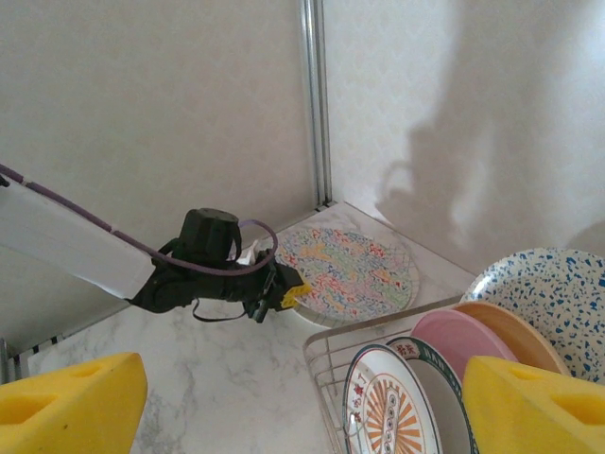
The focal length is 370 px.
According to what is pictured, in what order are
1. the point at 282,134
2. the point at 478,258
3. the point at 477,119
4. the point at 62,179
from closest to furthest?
the point at 477,119 < the point at 62,179 < the point at 478,258 < the point at 282,134

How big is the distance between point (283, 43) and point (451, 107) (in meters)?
0.363

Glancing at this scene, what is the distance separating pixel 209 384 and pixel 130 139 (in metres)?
0.422

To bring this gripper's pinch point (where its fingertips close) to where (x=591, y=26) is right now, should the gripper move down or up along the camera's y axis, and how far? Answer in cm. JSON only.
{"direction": "up", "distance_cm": 25.2}

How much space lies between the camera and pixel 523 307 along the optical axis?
41.6 centimetres

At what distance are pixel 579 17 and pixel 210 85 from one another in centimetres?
54.7

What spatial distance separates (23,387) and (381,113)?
706 mm

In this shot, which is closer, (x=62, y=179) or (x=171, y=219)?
(x=62, y=179)

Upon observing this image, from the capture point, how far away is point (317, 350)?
577 millimetres

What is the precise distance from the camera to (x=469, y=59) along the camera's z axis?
20.28 inches

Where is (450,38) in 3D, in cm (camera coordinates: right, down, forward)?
(21.1, -27.3, 52.4)

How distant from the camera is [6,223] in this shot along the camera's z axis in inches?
12.20

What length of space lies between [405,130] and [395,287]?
0.917ft

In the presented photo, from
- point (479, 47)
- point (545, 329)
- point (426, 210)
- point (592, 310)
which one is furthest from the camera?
point (426, 210)

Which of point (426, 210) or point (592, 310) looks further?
point (426, 210)

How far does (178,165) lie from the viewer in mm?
708

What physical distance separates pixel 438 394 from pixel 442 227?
1.353 feet

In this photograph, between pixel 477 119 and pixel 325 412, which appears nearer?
pixel 325 412

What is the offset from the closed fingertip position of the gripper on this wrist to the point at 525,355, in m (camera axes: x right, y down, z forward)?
(0.195, 0.074, 0.231)

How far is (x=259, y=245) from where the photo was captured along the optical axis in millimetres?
621

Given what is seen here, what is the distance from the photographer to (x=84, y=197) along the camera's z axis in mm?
626

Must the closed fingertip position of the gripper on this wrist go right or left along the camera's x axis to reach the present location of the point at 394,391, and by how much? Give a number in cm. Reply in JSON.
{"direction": "right", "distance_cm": 9.3}

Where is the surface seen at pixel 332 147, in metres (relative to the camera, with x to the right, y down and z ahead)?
(0.071, -0.195, 0.876)

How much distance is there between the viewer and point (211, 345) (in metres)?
0.602

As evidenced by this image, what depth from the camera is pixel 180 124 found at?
0.675 m

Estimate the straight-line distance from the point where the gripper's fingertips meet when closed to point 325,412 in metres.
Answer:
0.455

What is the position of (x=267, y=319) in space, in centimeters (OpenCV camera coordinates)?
(-5.9, 15.3, 63.8)
